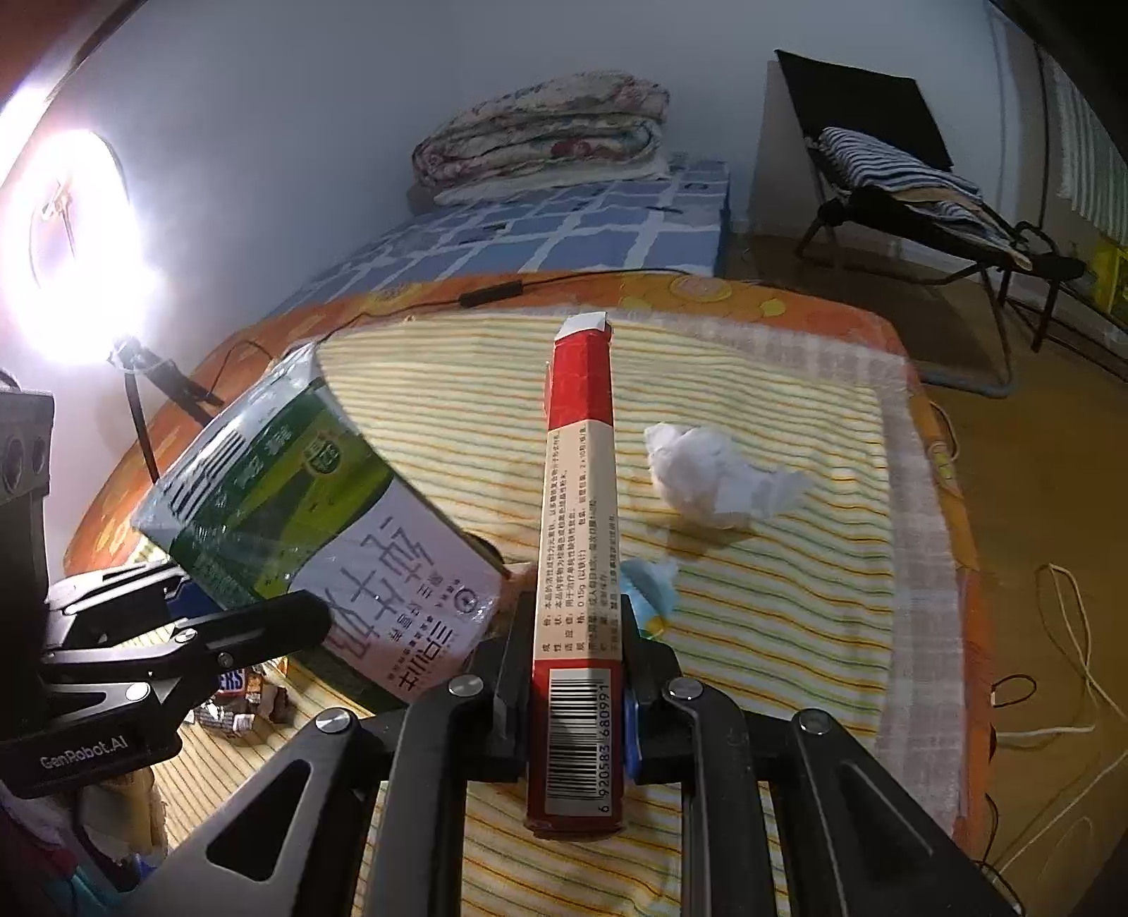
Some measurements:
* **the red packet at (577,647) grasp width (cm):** 1.7
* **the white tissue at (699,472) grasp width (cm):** 3.8
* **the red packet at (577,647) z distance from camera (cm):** 8.2
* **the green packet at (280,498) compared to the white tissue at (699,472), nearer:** green packet
